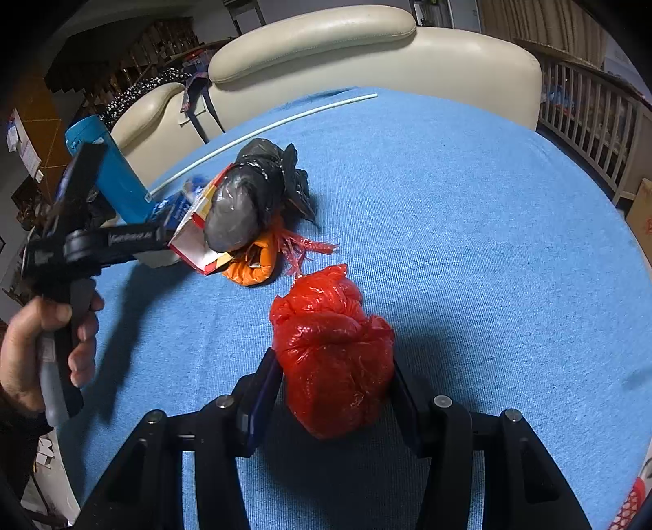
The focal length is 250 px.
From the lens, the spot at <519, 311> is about 119mm away.
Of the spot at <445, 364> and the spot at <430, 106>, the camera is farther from the spot at <430, 106>.
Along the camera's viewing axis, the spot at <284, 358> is 99mm out.
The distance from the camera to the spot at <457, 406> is 68mm.
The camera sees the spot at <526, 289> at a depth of 124mm.
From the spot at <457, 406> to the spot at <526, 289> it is 108mm.
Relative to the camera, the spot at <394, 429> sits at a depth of 105mm.
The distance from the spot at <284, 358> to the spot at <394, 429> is 64mm.
